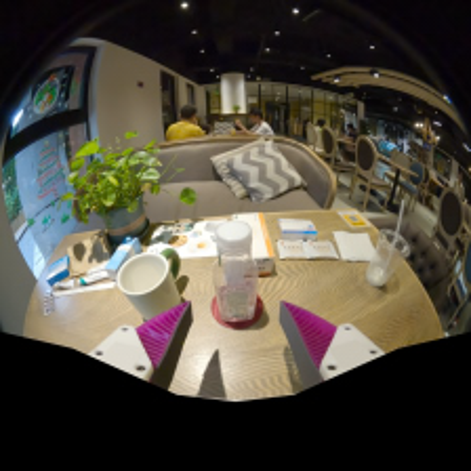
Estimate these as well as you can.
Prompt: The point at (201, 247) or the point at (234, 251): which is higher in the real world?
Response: The point at (234, 251).

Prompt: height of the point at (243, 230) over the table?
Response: 16.4 centimeters.

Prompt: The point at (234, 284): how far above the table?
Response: 10.3 centimeters.

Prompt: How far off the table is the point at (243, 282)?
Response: 10.5 centimeters.

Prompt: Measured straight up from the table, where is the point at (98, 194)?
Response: 16.1 centimeters.

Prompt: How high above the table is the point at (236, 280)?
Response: 10.9 centimeters.

